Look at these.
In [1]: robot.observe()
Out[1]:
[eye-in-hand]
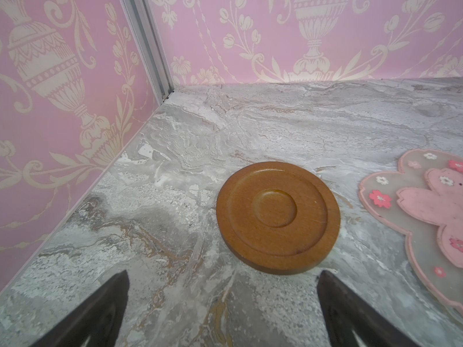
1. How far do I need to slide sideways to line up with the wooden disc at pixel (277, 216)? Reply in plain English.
The sideways correction needed to align the end effector with the wooden disc at pixel (277, 216) is 5.3 cm right.
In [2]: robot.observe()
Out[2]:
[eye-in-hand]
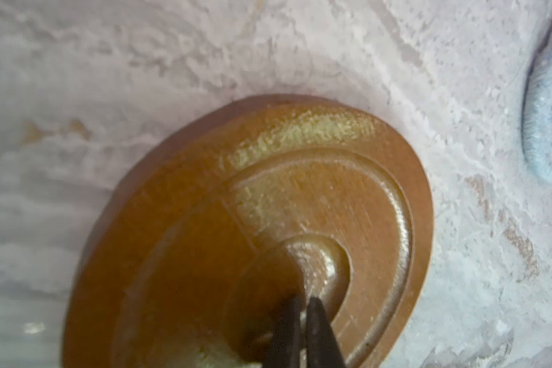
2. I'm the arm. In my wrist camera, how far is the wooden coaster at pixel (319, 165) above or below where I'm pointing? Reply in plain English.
According to the wrist camera, the wooden coaster at pixel (319, 165) sits relative to the claw's center line at 4.7 cm up.
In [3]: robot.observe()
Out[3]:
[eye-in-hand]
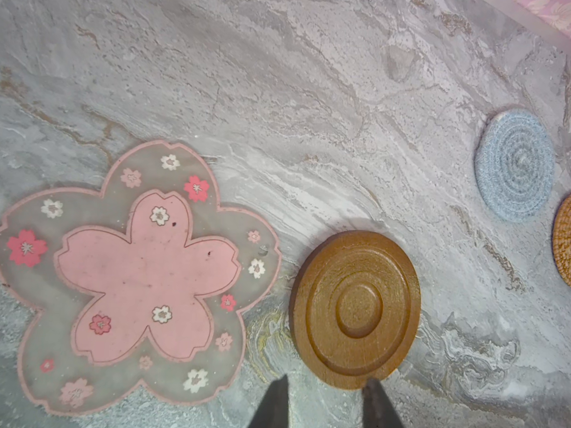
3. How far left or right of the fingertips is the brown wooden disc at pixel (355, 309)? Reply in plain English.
The lateral offset of the brown wooden disc at pixel (355, 309) from the gripper fingertips is 2.5 cm right.
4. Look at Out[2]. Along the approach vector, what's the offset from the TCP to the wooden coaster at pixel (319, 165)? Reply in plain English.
The along-axis distance from the fingertips to the wooden coaster at pixel (319, 165) works out to 0.7 cm.
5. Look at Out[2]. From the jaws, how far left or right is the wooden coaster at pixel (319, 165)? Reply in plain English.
The arm's lateral step to align the jaws with the wooden coaster at pixel (319, 165) is 0.5 cm right.
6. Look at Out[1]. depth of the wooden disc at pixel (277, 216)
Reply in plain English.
From the lens, the wooden disc at pixel (277, 216) is about 18.2 cm away.
